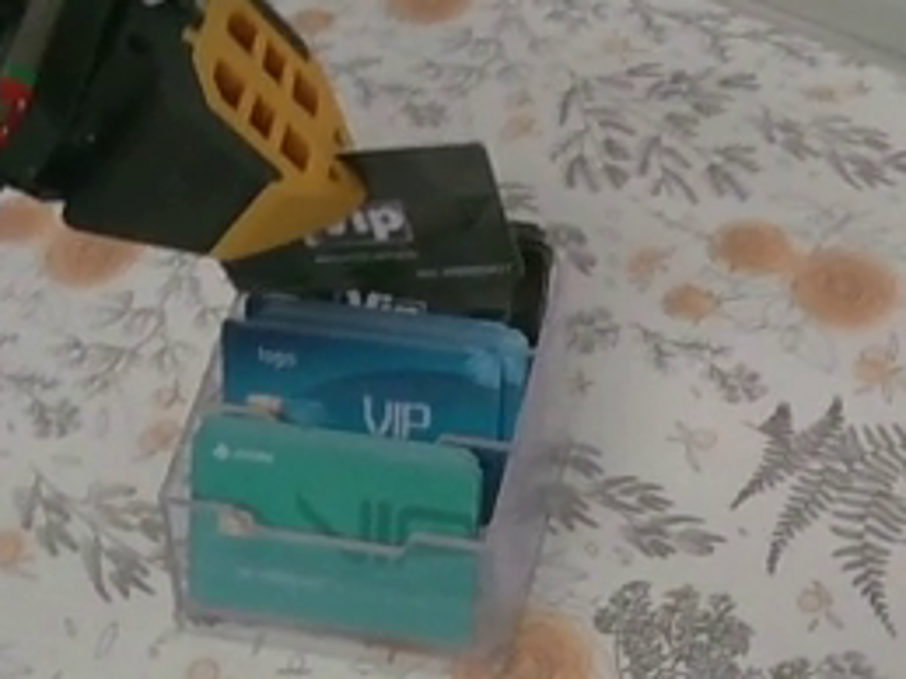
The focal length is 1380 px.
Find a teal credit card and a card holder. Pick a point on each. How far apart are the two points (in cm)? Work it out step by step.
Teal credit card: pixel (323, 530), depth ≈ 41.1 cm
Card holder: pixel (393, 565), depth ≈ 40.8 cm
Offset in the image plane ≈ 2.4 cm
Depth offset = 41.1 - 40.8 = 0.3 cm
Distance = √(offset in the image plane² + depth offset²) = √(2.4² + 0.3²) = 2.4 cm
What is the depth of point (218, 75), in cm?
32.6
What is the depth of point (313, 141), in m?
0.347
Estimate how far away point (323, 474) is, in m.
0.409
